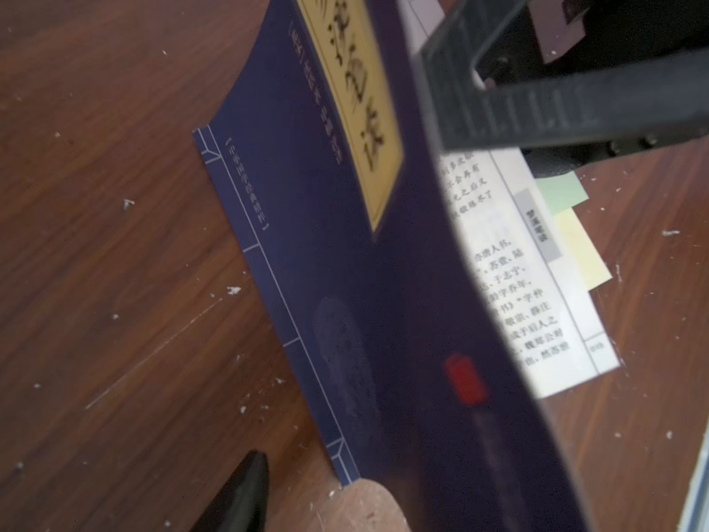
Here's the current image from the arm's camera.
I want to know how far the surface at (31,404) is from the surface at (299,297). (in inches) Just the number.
4.6
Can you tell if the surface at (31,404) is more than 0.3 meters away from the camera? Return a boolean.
False
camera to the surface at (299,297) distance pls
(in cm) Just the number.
13.7
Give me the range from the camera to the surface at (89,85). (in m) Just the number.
0.155
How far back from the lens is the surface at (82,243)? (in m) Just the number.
0.137
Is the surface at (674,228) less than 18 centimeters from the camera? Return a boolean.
False
